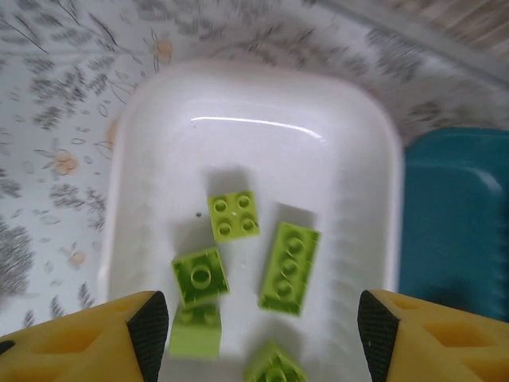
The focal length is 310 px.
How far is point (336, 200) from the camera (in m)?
0.237
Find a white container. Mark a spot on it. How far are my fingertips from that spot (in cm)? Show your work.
Where the fingertips would meet: at (263, 305), depth ≈ 9.4 cm
White container: at (127, 199), depth ≈ 17.0 cm
Forward = object depth − fingertip depth = 17.0 − 9.4 = 7.6 cm
Right of the fingertips ≈ -7.3 cm
Down from the fingertips ≈ -3.0 cm
Distance = √(forward² + right² + down²) = √(7.6² + (-7.3)² + (-3.0)²) = 11.0 cm
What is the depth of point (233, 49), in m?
0.239
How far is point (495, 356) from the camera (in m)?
0.056
